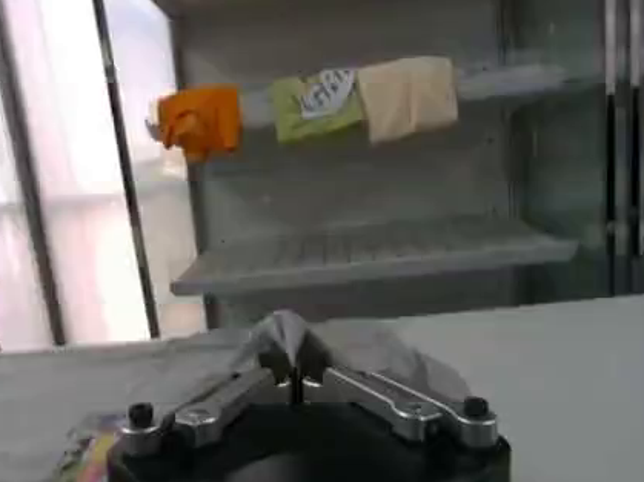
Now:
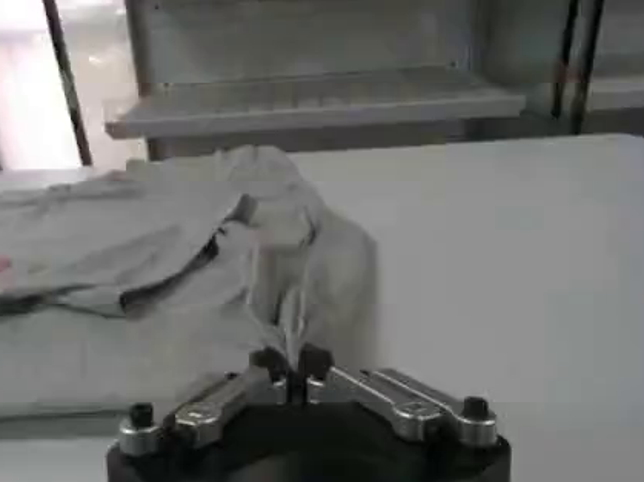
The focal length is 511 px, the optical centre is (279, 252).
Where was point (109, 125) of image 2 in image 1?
[174, 285]
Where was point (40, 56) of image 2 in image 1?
[110, 221]
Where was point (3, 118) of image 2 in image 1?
[70, 274]
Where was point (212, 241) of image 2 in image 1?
hidden
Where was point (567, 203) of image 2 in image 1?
out of view
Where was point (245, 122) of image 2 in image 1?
[302, 276]
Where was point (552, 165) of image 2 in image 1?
[632, 329]
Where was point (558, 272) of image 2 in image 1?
out of view
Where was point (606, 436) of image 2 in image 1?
out of view
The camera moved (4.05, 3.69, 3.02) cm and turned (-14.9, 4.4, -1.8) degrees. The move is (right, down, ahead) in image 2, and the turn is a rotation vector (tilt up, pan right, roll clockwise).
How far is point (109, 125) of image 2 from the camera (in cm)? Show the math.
Same point in image 1: (174, 285)
Lens distortion: small
Without the rotation = (174, 285) rotated by (14.9, -4.4, 1.8) degrees = (131, 146)
Shift in x = 131 − 109 = 22 px
Pixels from centre = 131 − 279 = -148 px
Depth = (focal length × move right − pixels from centre × move ahead) / shift = (511 × 4.05 − (-148) × 3.02) / 22 = (2069.55 − (-446.96)) / 22 = 2516.51 / 22 = 114.4 cm
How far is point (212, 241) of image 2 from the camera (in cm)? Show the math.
Same point in image 1: hidden, so can't triangulate
Depth by eye ≈ 35.4 cm
